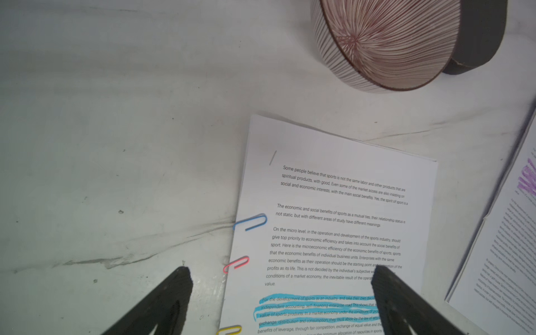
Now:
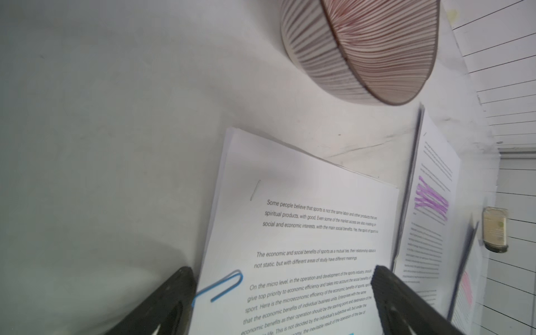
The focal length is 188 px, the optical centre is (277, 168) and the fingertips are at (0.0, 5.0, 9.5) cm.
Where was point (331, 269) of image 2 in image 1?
[350, 231]
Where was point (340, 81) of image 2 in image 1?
[353, 79]
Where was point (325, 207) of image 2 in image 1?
[340, 175]
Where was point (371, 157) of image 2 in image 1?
[413, 142]
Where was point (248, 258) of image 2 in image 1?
[270, 206]
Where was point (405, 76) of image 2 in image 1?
[427, 65]
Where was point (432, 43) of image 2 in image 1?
[455, 33]
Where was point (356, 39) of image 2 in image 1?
[387, 41]
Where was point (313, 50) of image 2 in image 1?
[334, 61]
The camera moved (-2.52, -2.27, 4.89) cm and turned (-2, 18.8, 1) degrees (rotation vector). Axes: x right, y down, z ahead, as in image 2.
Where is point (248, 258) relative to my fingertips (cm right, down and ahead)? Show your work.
In image 1: (270, 206)
Lens distortion: small
Corrected for the turn = (270, 206) rotated by (2, -18.8, -1) degrees = (206, 202)
Shift in y = 202 - 258 = -56 px
Pixels from centre = 202 - 168 = 34 px
Depth = (focal length · move down - pixels from centre · move ahead) / shift = (188 · (-2.27) - 34 · 4.89) / (-56) = (-426.76 - 166.26) / (-56) = -593.02 / (-56) = 10.6 cm
Right of the camera ≈ -1.6 cm
Down from the camera ≈ 4.7 cm
Offset = (right, down, depth) - fingertips = (-1.6, 4.7, 10.6) - (0.0, 5.0, 9.5) = (-1.6, -0.3, 1.1) cm
Is that point where the fingertips would close? maybe
